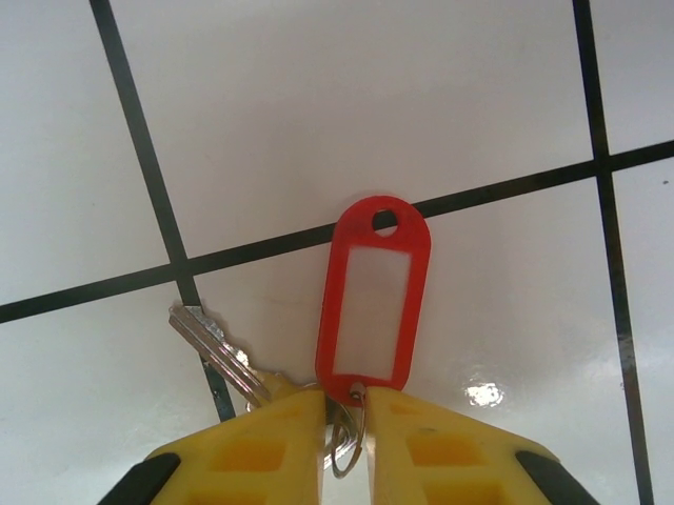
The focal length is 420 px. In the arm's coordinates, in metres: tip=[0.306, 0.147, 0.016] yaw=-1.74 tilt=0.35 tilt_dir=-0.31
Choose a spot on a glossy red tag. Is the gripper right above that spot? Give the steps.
Glossy red tag: at (371, 305)
Where the gripper would land: (344, 397)
Gap right in the image ~ 0.007 m
Gap up in the image ~ 0.022 m
Image right, in the arm's axes = (cos(yaw), sin(yaw)) = (cos(-1.74), sin(-1.74)) = (-0.168, -0.986)
Image up, in the arm's axes = (-sin(yaw), cos(yaw)) = (0.986, -0.168)
Move = gap right * image right + gap up * image up = 0.007 * (-0.168, -0.986) + 0.022 * (0.986, -0.168) = (0.021, -0.011) m
New position = tip + move = (0.306, 0.147) + (0.021, -0.011) = (0.327, 0.136) m
Distance to move = sqrt(0.021**2 + (-0.011)**2) = 0.024 m
Lined up (within 0.02 m)? 0.024 >= 0.02, so no
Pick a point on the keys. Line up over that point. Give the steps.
Keys: at (226, 363)
Where the gripper would land: (344, 397)
Gap right in the image ~ -0.027 m
Gap up in the image ~ 0.010 m
Image right, in the arm's axes = (cos(yaw), sin(yaw)) = (cos(-1.74), sin(-1.74)) = (-0.168, -0.986)
Image up, in the arm's axes = (-sin(yaw), cos(yaw)) = (0.986, -0.168)
Move = gap right * image right + gap up * image up = -0.027 * (-0.168, -0.986) + 0.010 * (0.986, -0.168) = (0.014, 0.025) m
New position = tip + move = (0.306, 0.147) + (0.014, 0.025) = (0.320, 0.172) m
Distance to move = sqrt(0.014**2 + 0.025**2) = 0.029 m
Already lined up (within 0.02 m)? 0.029 >= 0.02, so no
